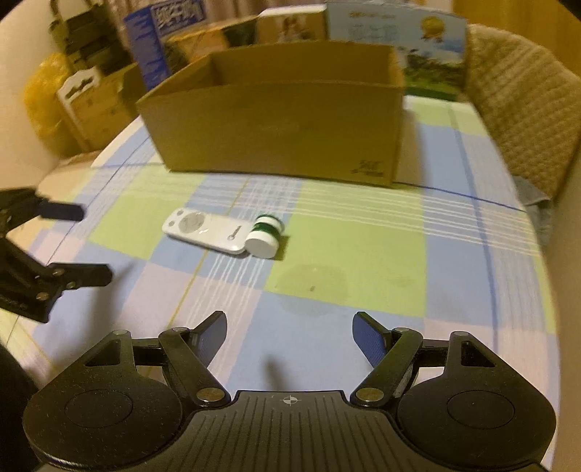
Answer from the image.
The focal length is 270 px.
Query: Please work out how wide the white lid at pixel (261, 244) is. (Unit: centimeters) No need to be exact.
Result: The white lid at pixel (261, 244): about 3 cm.
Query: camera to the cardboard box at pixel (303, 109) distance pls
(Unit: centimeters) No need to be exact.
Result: 25 cm or so.
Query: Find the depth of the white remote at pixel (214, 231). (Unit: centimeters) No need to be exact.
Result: I'd estimate 28 cm.
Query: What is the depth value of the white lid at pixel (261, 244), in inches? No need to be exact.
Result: That's 10 in.
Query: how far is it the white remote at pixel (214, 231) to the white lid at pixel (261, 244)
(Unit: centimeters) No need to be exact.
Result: About 6 cm.
